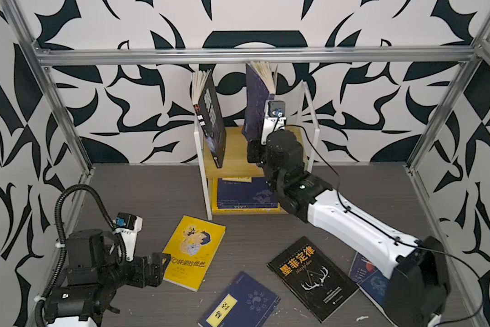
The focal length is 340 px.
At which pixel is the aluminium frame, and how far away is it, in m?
(49, 57), 0.951 m
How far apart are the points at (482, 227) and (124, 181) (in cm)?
113.8
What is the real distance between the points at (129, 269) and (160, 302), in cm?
28.7
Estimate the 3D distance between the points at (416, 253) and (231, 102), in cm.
74.0
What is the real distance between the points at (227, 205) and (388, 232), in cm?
57.7
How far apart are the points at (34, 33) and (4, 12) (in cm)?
7.8
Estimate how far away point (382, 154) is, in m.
1.25
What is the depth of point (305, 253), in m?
0.99
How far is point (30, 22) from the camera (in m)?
0.90
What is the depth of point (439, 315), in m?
0.55
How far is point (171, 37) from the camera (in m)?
0.93
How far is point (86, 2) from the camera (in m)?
0.87
